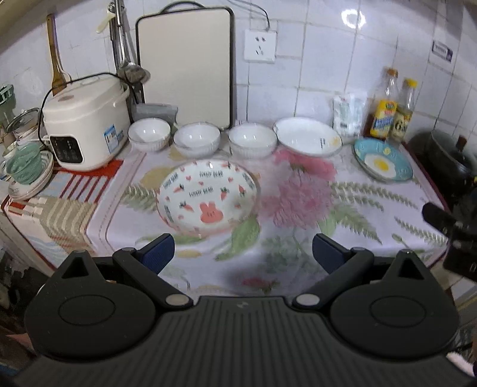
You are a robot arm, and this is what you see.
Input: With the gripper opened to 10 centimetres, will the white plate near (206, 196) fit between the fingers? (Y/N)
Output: N
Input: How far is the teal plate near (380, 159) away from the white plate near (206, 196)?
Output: about 508 millimetres
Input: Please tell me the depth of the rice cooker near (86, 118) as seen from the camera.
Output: about 408 millimetres
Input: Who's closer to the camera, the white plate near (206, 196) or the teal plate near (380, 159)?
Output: the white plate
